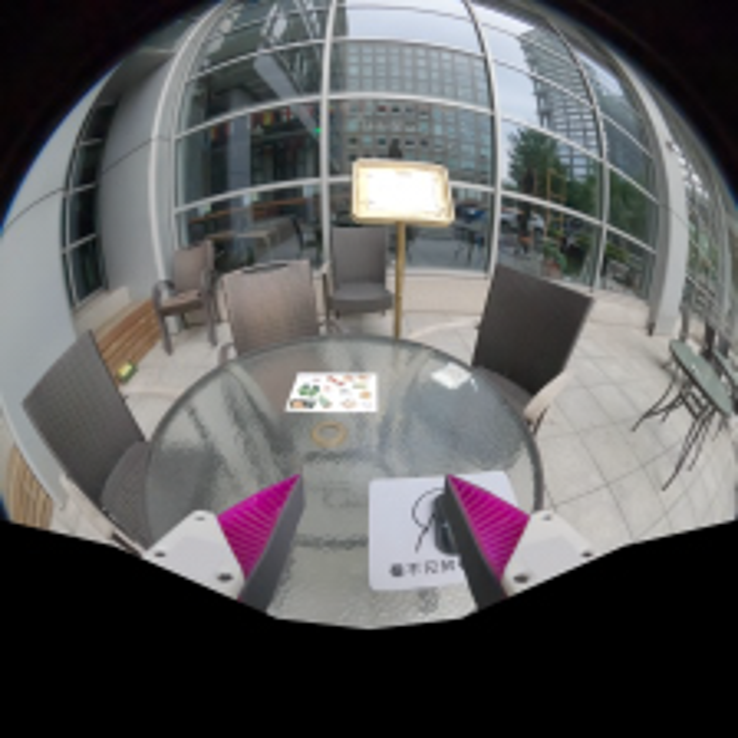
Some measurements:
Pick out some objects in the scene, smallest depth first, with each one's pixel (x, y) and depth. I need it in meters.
- white sign board: [403, 551], 0.376 m
- gold ring: [327, 433], 0.599 m
- gold sign stand: [383, 189], 1.049 m
- white sign board: [416, 192], 1.057 m
- brown wicker chair: [532, 327], 1.140 m
- brown wicker chair: [268, 304], 1.456 m
- brown wicker chair: [192, 284], 2.532 m
- brown wicker chair: [354, 281], 2.628 m

